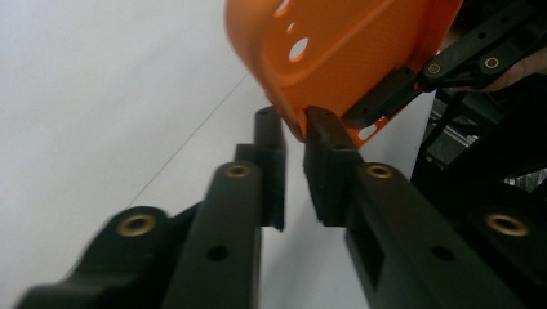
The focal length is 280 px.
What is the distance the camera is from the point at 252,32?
7.1 cm

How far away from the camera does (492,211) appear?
0.223 feet

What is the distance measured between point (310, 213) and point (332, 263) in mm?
44

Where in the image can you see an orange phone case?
(348, 53)

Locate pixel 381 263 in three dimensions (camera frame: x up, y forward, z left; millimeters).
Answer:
(-27, 69, -26)

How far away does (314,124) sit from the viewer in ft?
0.336

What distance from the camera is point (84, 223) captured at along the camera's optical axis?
0.191 metres

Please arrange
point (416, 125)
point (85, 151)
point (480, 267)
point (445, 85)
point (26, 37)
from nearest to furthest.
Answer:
point (480, 267), point (445, 85), point (85, 151), point (26, 37), point (416, 125)

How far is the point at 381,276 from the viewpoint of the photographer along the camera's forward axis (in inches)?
2.51

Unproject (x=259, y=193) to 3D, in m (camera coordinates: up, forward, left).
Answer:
(-0.010, 0.074, 0.004)

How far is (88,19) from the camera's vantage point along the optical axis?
0.261 metres

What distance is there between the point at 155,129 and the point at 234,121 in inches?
2.68

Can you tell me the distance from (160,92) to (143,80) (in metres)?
0.019

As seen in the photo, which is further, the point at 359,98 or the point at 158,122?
the point at 158,122

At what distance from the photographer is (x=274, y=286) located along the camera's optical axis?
21.0 cm

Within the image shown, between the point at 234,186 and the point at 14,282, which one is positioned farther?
the point at 14,282

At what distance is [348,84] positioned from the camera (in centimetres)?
13.3

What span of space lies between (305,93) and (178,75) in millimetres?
191
